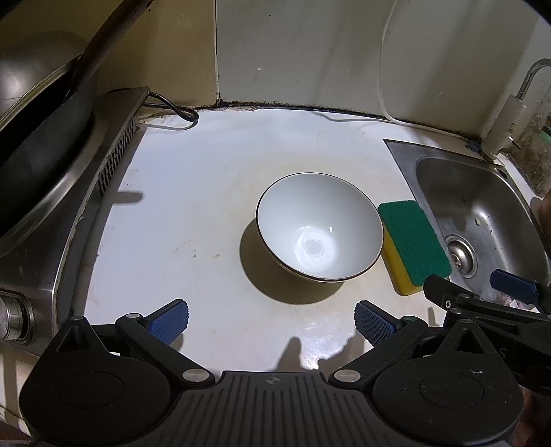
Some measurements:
Q1. how far apart the sponge at pixel <411, 246> and the white counter at pixel <206, 193>
Give it in centimeters. Answer in a sentence.
A1. A string stretched from the sponge at pixel <411, 246> to the white counter at pixel <206, 193> would measure 25.1 cm.

Q2. How far from the point at <378, 112> is the stove at pixel <69, 206> (centimeters)? Answer in a sentence.
A2. The estimated distance from the point at <378, 112> to the stove at pixel <69, 206> is 52.7 cm.

Q3. From this vantage point, how far off is the white counter at pixel <206, 193> (centimeters)? Answer in a sentence.
A3. The estimated depth of the white counter at pixel <206, 193> from the camera is 31.0 cm.

